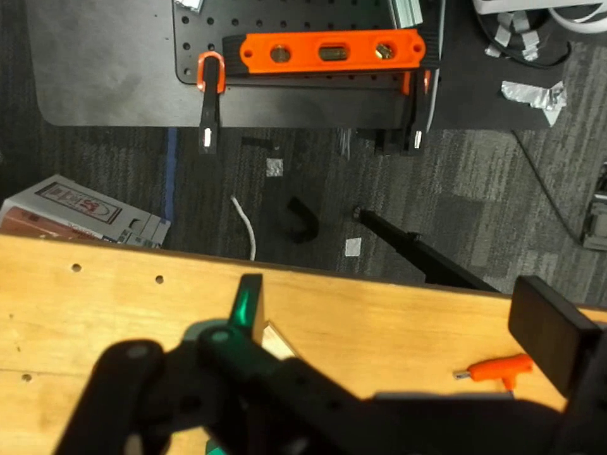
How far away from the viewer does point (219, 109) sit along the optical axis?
51.7 centimetres

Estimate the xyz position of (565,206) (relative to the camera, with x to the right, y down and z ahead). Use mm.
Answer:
(907, -73, 1609)

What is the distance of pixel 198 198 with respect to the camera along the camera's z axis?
140.2 cm

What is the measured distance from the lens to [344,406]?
0.084 m

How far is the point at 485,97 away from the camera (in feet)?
1.851

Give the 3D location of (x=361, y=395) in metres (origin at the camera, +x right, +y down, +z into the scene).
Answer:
(0.067, 0.195, 0.536)

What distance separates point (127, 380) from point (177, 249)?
1.379 meters

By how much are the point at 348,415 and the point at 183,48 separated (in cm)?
49.2

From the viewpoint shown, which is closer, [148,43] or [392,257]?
[148,43]

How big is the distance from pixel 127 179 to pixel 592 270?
163.2 cm

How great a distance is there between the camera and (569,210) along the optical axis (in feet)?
5.300

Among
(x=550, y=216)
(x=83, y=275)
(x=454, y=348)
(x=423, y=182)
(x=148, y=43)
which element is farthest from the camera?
(x=550, y=216)

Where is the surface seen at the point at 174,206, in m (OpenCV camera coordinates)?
(-0.388, -0.062, 1.397)

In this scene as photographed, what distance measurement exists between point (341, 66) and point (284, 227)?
99.0 centimetres

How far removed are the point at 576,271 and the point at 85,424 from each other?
6.266 ft

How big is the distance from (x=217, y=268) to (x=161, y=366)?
374 mm

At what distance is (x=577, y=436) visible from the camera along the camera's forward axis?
0.075m

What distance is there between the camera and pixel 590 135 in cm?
154.3

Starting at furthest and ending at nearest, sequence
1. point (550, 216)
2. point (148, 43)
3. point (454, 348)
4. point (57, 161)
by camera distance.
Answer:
1. point (550, 216)
2. point (57, 161)
3. point (454, 348)
4. point (148, 43)

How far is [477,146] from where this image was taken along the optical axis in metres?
1.502

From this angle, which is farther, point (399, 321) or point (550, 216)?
point (550, 216)

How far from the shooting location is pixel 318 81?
528 mm

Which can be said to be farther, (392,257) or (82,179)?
(392,257)
